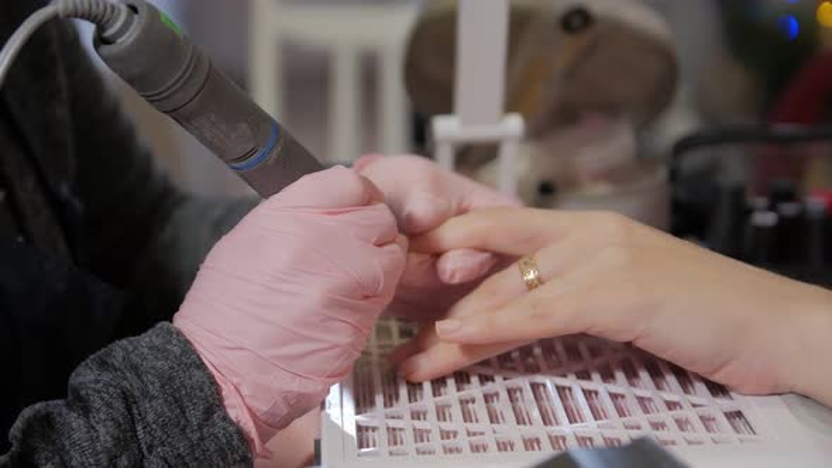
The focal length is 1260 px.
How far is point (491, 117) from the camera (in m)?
0.735
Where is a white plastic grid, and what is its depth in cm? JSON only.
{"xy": [539, 403], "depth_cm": 55.3}
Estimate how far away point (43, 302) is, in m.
0.600
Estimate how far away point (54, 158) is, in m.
0.702
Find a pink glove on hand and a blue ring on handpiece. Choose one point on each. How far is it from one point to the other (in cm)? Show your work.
Pink glove on hand: pixel (292, 298), depth ≈ 54.5 cm
Blue ring on handpiece: pixel (261, 154), depth ≈ 55.8 cm
Difference across the image ≈ 6.5 cm
Depth difference = 55.8 - 54.5 = 1.3 cm
Straight-line distance = √(difference across the image² + depth difference²) = √(6.5² + 1.3²) = 6.6 cm
